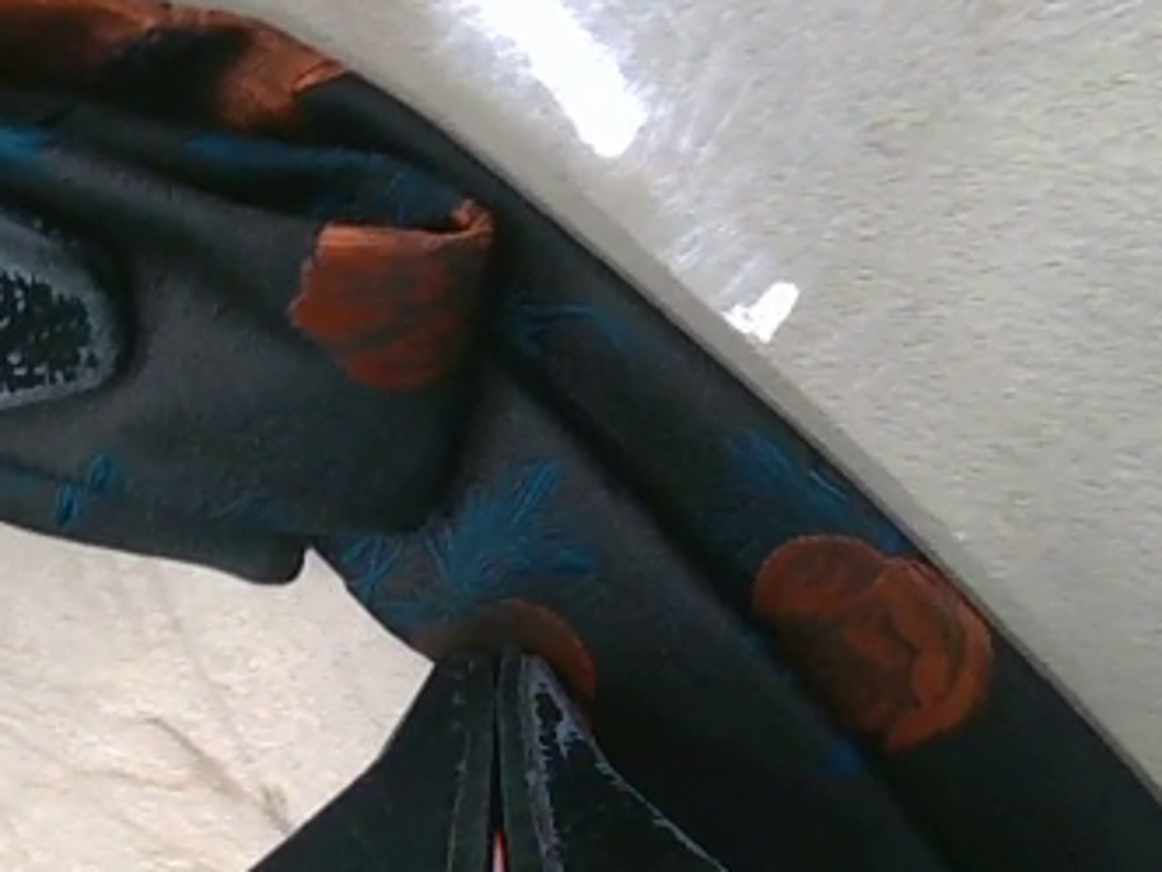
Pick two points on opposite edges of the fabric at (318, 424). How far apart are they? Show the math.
Real size ≈ 4.9 cm
Edge pixels: (247, 577), (451, 143)
Size in pixels = √((451 − 247)² + (577 − 143)²) = 480 px
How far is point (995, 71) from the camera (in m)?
0.117
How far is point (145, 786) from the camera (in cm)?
18.3
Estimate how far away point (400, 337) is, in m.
0.122
